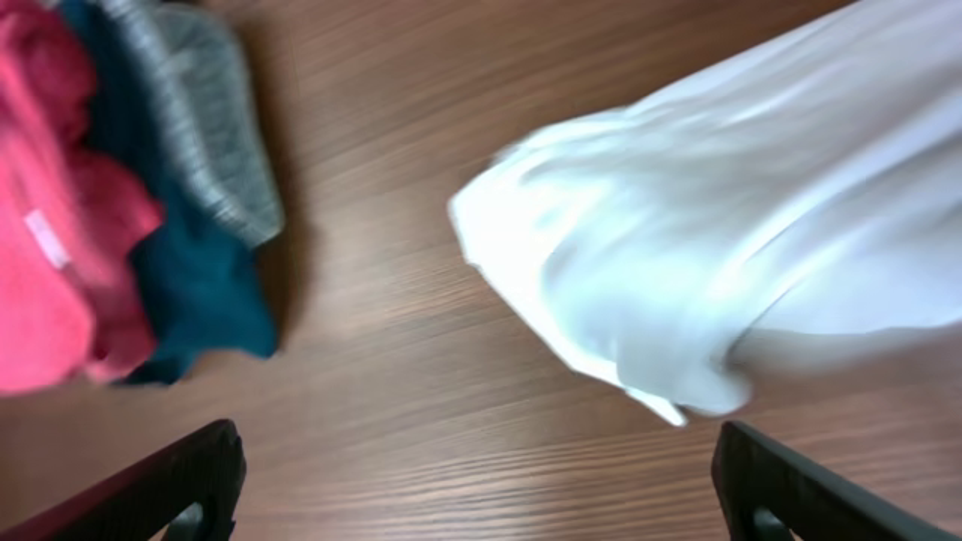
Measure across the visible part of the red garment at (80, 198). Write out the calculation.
True size ≈ 20.4 cm
Edge pixels: (80, 44), (80, 368)
Apparent size = 368 - 44 = 324 px
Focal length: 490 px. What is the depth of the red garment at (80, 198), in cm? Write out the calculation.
Depth = focal length * true size / apparent size = 490 * 20.4 / 324 = 30.9 cm
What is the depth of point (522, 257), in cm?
35.3
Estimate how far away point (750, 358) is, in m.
0.342
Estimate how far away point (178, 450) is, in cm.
7.8
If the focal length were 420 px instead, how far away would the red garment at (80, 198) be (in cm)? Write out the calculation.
Depth = focal length * true size / apparent size = 420 * 20.4 / 324 = 26.4 cm
